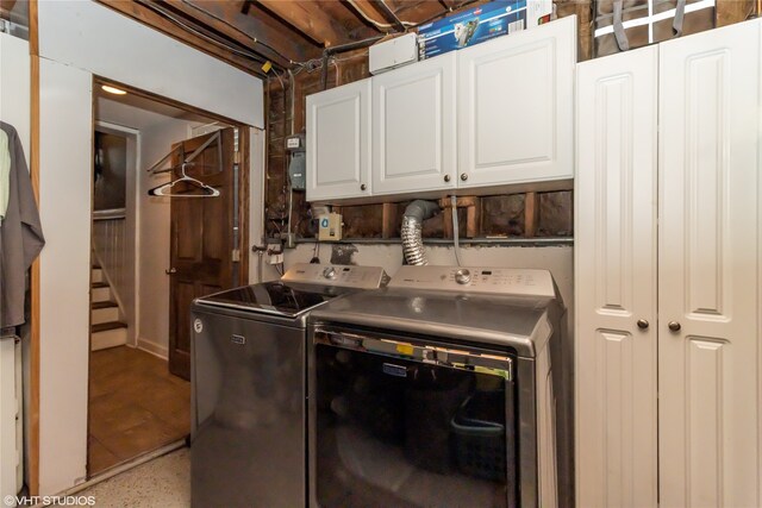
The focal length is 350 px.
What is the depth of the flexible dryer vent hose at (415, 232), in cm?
182.8
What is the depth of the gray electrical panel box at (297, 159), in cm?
233.8
